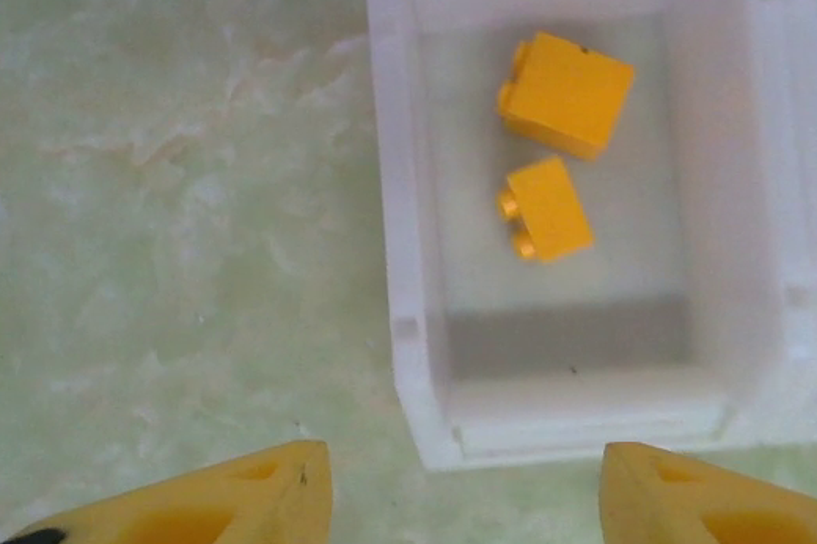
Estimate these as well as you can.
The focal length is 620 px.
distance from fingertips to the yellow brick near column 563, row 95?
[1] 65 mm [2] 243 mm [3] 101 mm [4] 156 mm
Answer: [4]
